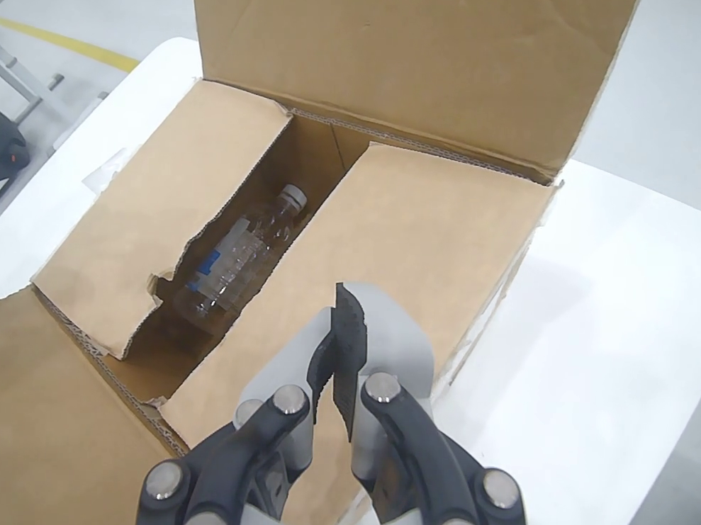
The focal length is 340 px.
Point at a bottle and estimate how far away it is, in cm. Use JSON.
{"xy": [221, 284], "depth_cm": 34.6}
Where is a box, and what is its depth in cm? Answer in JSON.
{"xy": [426, 92], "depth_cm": 19.3}
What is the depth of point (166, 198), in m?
0.263
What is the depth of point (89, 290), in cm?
25.8
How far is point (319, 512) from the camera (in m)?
0.154
